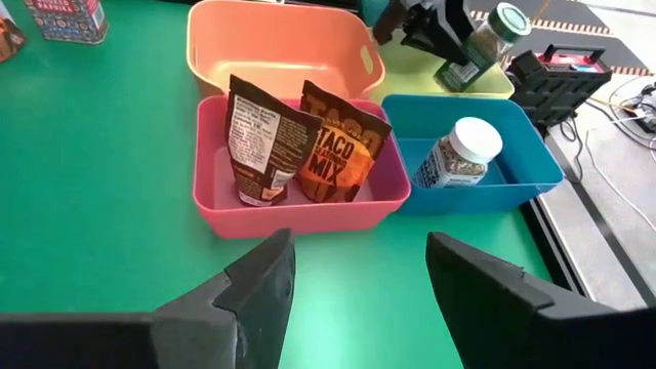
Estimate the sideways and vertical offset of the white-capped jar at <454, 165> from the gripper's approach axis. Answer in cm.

right by 9.9 centimetres, down by 3.2 centimetres

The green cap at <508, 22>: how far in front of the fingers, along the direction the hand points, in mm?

~294 millimetres

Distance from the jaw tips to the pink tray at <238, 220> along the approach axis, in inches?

~5.8 inches

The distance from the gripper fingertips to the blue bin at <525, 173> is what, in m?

~0.361 metres

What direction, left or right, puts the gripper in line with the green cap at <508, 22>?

right

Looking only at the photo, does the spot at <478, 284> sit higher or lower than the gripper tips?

lower

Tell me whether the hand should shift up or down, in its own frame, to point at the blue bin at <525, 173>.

down

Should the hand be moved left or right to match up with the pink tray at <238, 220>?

left

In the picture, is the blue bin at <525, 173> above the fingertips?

yes

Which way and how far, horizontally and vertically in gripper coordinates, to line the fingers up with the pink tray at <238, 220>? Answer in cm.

left by 8.9 centimetres, down by 6.6 centimetres

